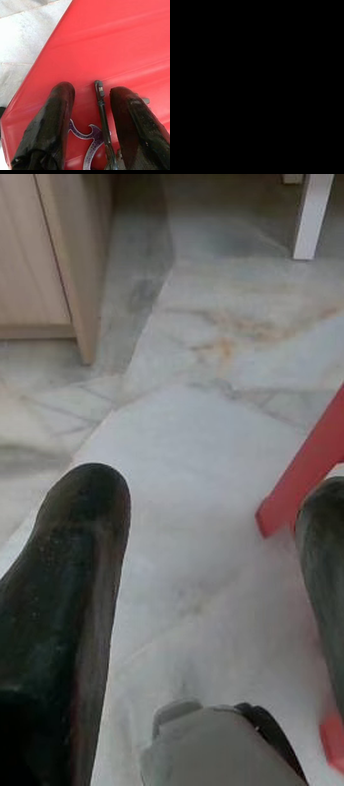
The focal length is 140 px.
Prompt: For the spot at pixel column 69, row 159 and the spot at pixel column 33, row 50, which is farther from the camera?
Response: spot at pixel column 33, row 50

Prompt: Estimate the true distance between the spot at pixel column 10, row 144 and the spot at pixel column 27, row 102. (in millimetres) Digits only.
Response: 35

Prompt: From this vantage point, how far off is the spot at pixel column 10, row 144 (millimetres)? Digits only.
Response: 109

Prompt: The black carabiner near column 101, row 106 — depth (millimetres)? Digits only.
Response: 109

Prompt: i need the depth for the spot at pixel column 117, row 78
(in millimetres) Digits only.
Response: 115

Prompt: How far from the camera would you say the spot at pixel column 27, row 102 is (millimetres)? Digits only.
Response: 108

Prompt: Tell me how far into the scene the spot at pixel column 117, row 73 sits, measured from the camera. (in millimetres) Digits only.
Response: 116

